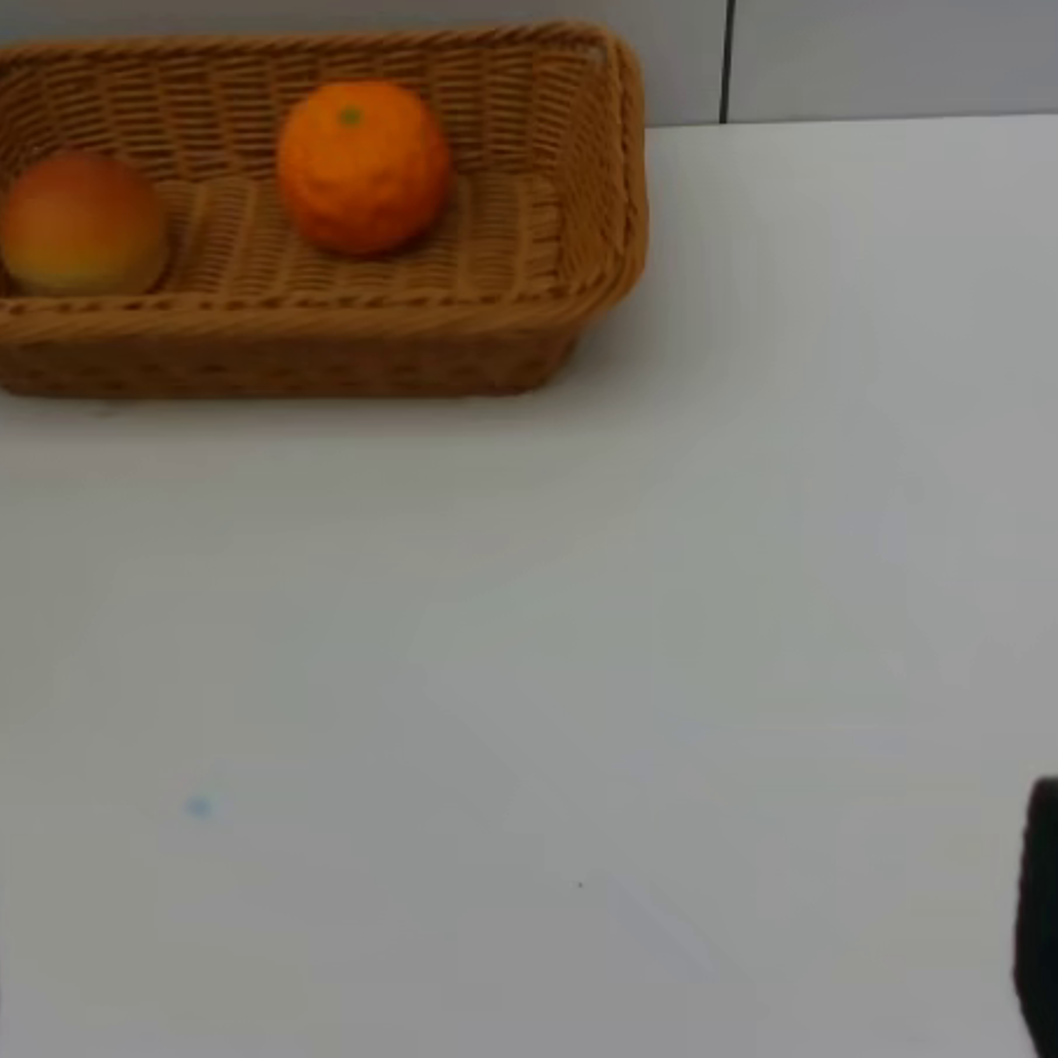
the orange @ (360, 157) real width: 0.069 metres
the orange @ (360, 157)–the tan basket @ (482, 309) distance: 0.109 metres
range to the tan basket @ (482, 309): 0.489 metres
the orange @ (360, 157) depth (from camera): 0.560 metres
